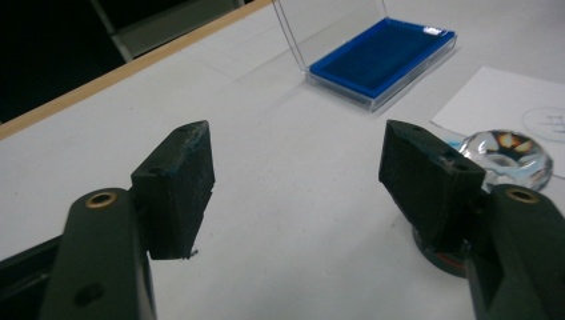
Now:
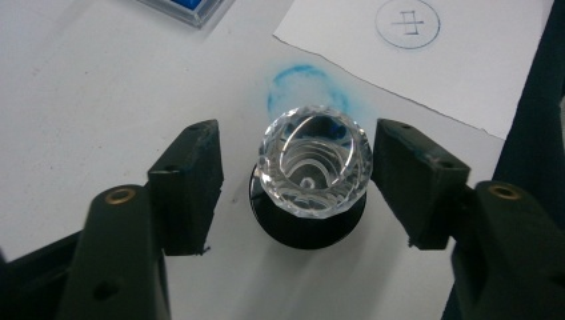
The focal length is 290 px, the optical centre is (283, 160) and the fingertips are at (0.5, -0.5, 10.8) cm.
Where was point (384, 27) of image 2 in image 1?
[531, 125]
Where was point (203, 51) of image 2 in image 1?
[374, 125]
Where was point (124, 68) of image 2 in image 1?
[316, 128]
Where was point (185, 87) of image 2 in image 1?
[359, 144]
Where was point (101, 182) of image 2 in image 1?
[291, 193]
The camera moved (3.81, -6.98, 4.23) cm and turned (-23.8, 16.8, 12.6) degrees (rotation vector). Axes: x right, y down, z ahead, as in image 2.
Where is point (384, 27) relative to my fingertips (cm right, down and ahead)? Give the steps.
Match in image 1: (531, 125)
Lens distortion: small
Without the rotation = (531, 125) rotated by (23.8, -16.8, -12.6) degrees = (413, -39)
Shift in y = -39 - 27 = -66 px
Pixels from centre = -39 - 160 = -199 px
Depth = (focal length · move down - pixels from centre · move ahead) / shift = (290 · (-6.98) - (-199) · 4.23) / (-66) = (-2024.2 - (-841.77)) / (-66) = -1182.43 / (-66) = 17.9 cm
Right of the camera = (x - centre x) · depth / focal length = (384 - 283) · 17.9 / 290 = 6.2 cm
Down from the camera = (y - centre y) · depth / focal length = (27 - 160) · 17.9 / 290 = -8.2 cm
From the fingertips = (right, down, depth) - fingertips = (6.2, -8.2, 17.9) - (0.5, -0.5, 10.8) = (5.7, -7.7, 7.1) cm
Between the fingers? no
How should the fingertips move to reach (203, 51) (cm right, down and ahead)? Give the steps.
Match in image 1: (374, 125)
Lens distortion: small
Without the rotation = (374, 125) rotated by (23.8, -16.8, -12.6) degrees = (268, -20)
Shift in y = -20 - 51 = -71 px
Pixels from centre = -20 - 160 = -180 px
Depth = (focal length · move down - pixels from centre · move ahead) / shift = (290 · (-6.98) - (-180) · 4.23) / (-71) = (-2024.2 - (-761.4)) / (-71) = -1262.8 / (-71) = 17.8 cm
Right of the camera = (x - centre x) · depth / focal length = (203 - 283) · 17.8 / 290 = -4.9 cm
Down from the camera = (y - centre y) · depth / focal length = (51 - 160) · 17.8 / 290 = -6.7 cm
From the fingertips = (right, down, depth) - fingertips = (-4.9, -6.7, 17.8) - (0.5, -0.5, 10.8) = (-5.4, -6.2, 7.0) cm
Between the fingers? no
